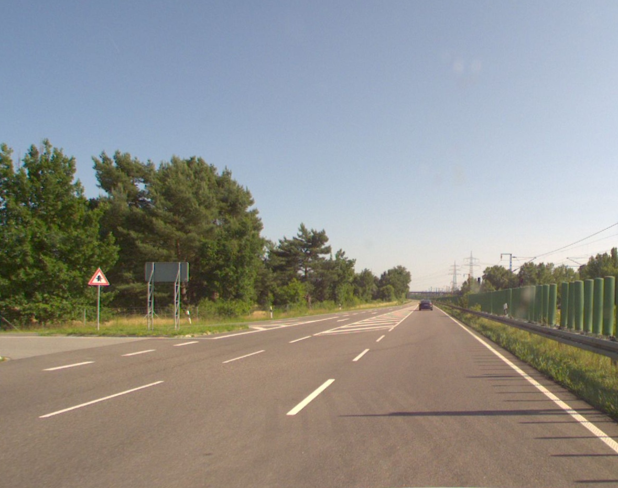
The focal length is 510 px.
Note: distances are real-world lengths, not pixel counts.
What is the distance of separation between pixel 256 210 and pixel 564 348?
51462mm

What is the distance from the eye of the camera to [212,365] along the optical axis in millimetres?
13003

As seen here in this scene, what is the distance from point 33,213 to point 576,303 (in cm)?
3259

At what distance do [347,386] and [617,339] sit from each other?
5153mm

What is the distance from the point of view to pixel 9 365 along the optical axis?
49.3 ft

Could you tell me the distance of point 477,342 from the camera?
16.9 metres

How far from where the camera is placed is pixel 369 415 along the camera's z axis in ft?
21.5

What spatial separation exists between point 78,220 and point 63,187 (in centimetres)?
201

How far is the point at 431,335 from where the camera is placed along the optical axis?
67.6ft

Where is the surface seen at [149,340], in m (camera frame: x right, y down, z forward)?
(-6.12, 3.93, 22.05)

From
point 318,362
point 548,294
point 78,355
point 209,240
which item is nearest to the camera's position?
point 318,362

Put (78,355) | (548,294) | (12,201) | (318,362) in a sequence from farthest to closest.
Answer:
(12,201) → (78,355) → (548,294) → (318,362)

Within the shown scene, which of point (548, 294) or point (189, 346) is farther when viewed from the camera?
point (189, 346)

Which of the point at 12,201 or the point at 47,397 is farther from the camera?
the point at 12,201

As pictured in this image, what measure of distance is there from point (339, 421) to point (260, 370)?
5464 mm

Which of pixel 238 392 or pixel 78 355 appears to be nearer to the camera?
pixel 238 392

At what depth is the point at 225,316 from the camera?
43.1m

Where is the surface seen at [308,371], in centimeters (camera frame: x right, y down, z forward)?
(5, 274, 1104)

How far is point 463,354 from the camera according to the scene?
42.9 feet

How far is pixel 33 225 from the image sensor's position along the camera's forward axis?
3399 cm

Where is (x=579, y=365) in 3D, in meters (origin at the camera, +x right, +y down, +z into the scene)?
(5.61, 2.45, 9.46)

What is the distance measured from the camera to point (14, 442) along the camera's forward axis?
6.47 m

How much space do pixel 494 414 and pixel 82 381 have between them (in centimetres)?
860
